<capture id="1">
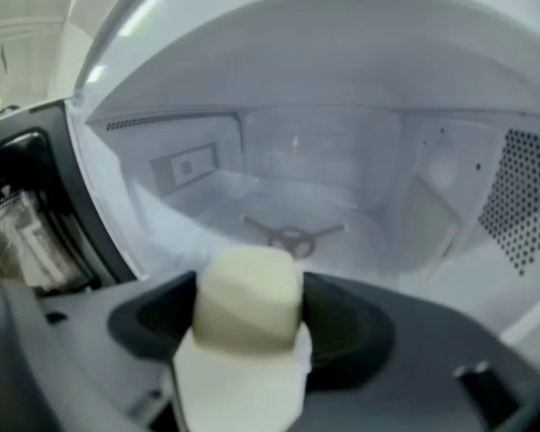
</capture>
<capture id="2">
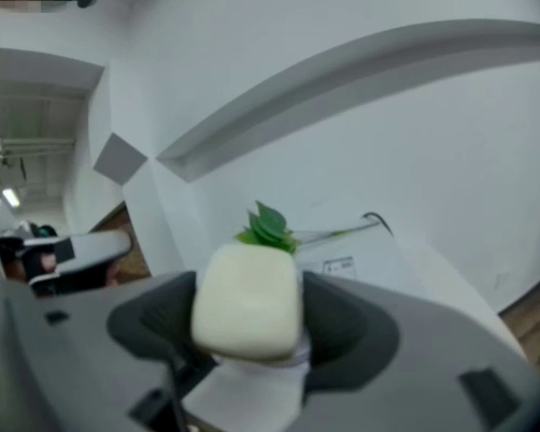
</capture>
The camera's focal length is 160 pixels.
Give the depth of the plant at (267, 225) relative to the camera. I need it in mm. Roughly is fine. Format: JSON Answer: {"estimate_mm": 295}
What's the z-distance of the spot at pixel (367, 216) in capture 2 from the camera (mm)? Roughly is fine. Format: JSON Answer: {"estimate_mm": 371}
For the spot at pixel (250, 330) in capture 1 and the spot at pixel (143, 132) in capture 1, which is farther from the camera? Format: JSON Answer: {"estimate": "spot at pixel (143, 132) in capture 1"}
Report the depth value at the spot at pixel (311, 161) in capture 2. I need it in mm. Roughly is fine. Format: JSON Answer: {"estimate_mm": 571}
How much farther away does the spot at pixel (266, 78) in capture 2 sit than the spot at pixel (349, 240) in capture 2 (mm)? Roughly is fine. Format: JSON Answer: {"estimate_mm": 79}
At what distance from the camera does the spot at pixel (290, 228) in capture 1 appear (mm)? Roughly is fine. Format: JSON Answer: {"estimate_mm": 247}
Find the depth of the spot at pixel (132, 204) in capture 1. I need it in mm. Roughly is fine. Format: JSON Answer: {"estimate_mm": 135}
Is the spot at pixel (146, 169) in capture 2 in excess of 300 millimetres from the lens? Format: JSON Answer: {"estimate": true}
